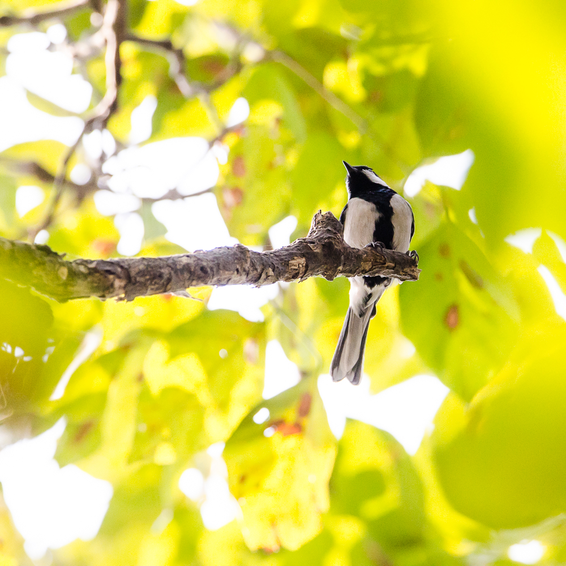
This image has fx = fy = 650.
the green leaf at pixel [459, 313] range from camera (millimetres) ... 425
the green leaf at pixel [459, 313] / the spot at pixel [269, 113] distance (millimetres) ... 216
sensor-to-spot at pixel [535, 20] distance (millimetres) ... 266
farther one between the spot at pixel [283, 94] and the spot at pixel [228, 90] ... spot at pixel [228, 90]
